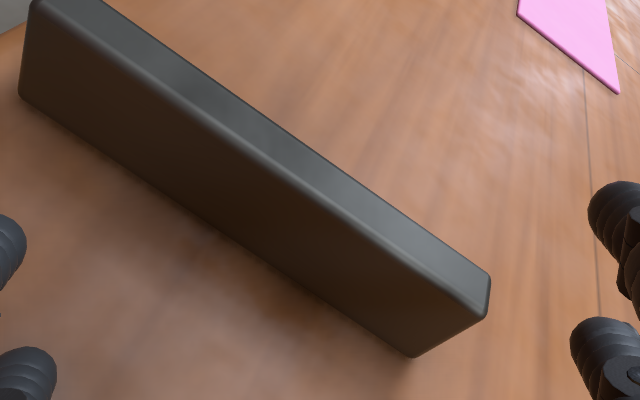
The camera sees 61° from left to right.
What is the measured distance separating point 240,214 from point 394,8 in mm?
259

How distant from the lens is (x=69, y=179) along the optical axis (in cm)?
18.6

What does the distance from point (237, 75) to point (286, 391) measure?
15.1 centimetres

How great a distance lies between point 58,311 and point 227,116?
78mm

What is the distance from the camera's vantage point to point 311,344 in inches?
7.73

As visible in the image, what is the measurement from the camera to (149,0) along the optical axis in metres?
0.260

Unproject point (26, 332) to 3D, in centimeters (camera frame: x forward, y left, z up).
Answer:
(15.2, 8.3, -3.7)

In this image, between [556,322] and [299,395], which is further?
[556,322]

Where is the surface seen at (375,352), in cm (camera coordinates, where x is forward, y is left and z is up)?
(20.9, -2.1, -5.9)

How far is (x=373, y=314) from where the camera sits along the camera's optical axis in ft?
0.662

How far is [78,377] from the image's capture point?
0.152m

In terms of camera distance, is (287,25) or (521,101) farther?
(521,101)

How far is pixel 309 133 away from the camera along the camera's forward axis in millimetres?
263

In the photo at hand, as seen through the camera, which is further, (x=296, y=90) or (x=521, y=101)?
(x=521, y=101)

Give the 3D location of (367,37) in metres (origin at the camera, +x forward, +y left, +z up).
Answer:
(0.346, -0.030, 0.104)

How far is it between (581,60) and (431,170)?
0.315 meters

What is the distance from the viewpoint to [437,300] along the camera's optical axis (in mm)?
186

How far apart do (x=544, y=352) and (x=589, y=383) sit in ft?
0.468

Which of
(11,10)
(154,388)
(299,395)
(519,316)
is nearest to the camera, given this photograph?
(154,388)

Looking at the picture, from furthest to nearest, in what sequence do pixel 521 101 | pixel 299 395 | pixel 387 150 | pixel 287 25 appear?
pixel 521 101
pixel 287 25
pixel 387 150
pixel 299 395

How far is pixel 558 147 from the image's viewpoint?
15.55 inches

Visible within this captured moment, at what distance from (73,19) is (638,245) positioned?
0.163 metres

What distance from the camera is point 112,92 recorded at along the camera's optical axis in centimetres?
17.4
